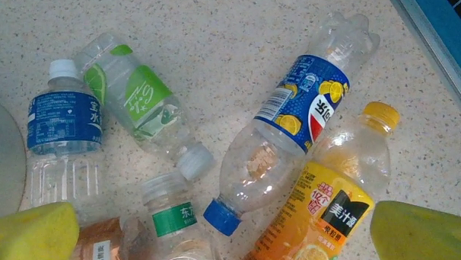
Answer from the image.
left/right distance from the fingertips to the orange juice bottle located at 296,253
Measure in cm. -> Right by 5.6 centimeters.
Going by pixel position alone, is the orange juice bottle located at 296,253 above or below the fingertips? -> Below.
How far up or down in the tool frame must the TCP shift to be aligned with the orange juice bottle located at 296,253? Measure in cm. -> Down by 12.3 centimeters.
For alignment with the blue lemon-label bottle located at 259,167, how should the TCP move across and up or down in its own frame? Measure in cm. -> Right by 3.1 centimeters and down by 8.3 centimeters.
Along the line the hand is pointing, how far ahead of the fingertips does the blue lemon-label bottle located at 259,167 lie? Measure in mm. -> 132 millimeters.
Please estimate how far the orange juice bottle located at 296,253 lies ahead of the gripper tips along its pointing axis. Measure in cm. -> 8.0 centimeters.
